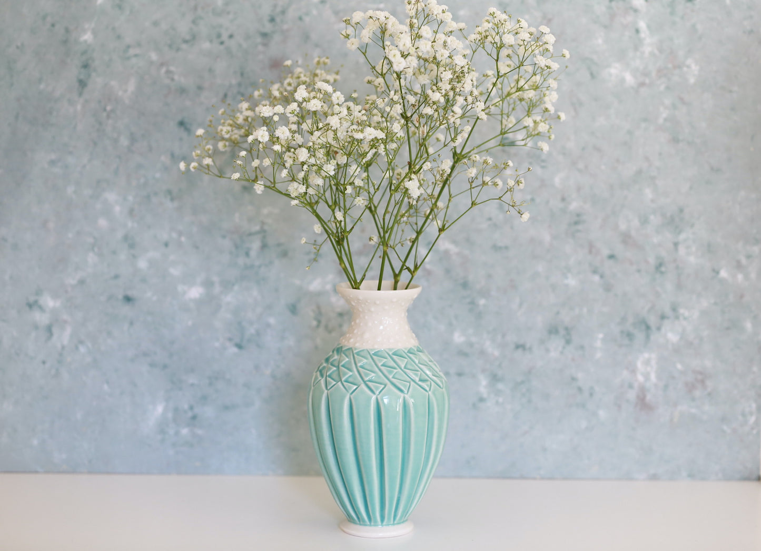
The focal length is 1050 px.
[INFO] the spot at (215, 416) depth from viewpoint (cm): 100
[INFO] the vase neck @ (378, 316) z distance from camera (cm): 86
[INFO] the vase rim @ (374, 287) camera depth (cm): 89
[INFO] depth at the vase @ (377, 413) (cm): 83
